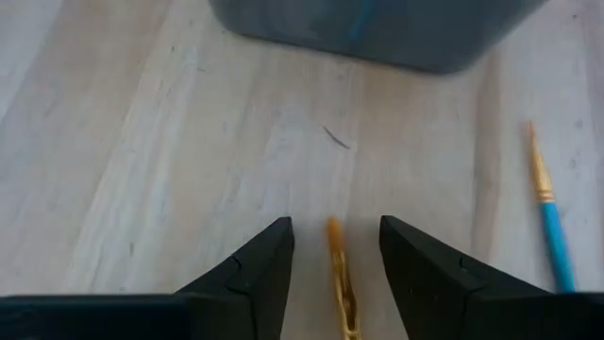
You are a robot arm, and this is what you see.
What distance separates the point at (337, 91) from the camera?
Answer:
About 5.0 in
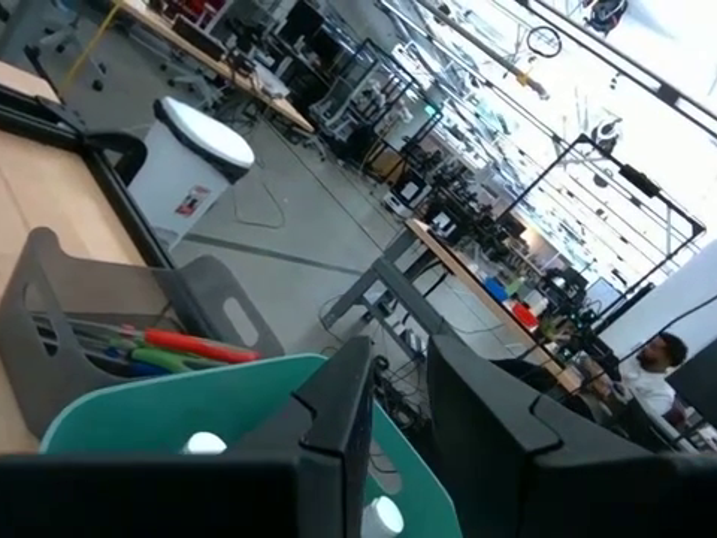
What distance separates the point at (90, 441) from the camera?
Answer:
About 8.8 in
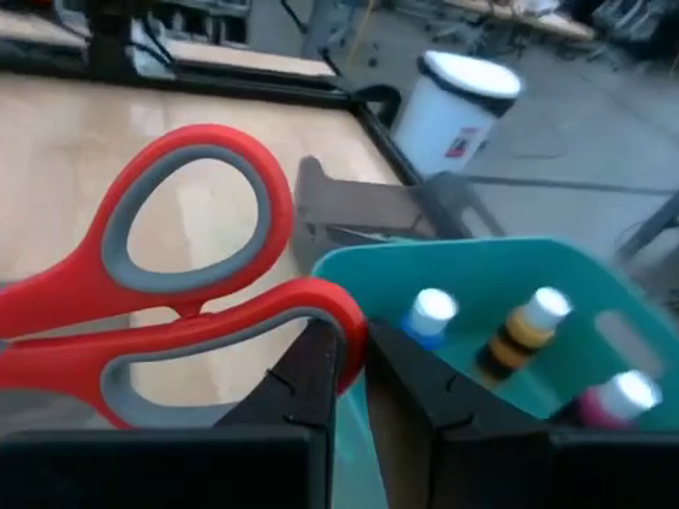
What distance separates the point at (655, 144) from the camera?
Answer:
About 161.5 in
